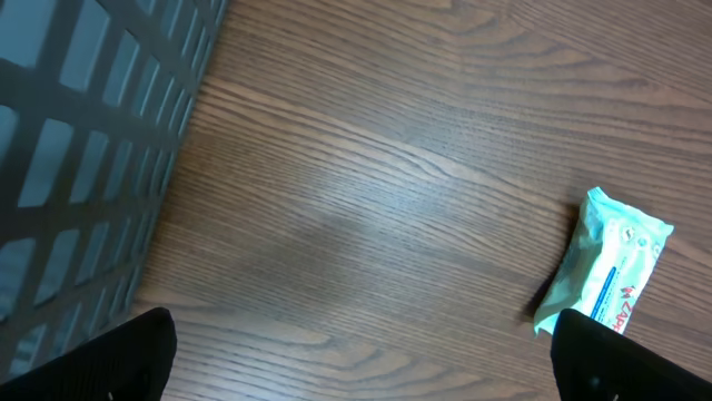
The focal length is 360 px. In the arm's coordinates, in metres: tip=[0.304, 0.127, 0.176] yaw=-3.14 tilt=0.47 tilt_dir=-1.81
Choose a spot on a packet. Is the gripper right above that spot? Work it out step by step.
Packet: at (619, 238)
Going straight down, the gripper lands at: (327, 244)
Error right in the picture ≈ 0.221 m
Error up in the picture ≈ 0.009 m
Picture right, in the arm's axes = (cos(yaw), sin(yaw)) = (cos(-3.14), sin(-3.14)) = (-1.000, -0.002)
Picture up, in the arm's axes = (-sin(yaw), cos(yaw)) = (0.002, -1.000)
Move = error right × picture right + error up × picture up = 0.221 × (-1.000, -0.002) + 0.009 × (0.002, -1.000) = (-0.221, -0.009) m
New position = tip + move = (0.304, 0.127) + (-0.221, -0.009) = (0.083, 0.118) m
Distance to move = √((-0.221)² + (-0.009)²) = 0.221 m
Lined up (within 0.02 m)? 0.221 ≥ 0.02, so no
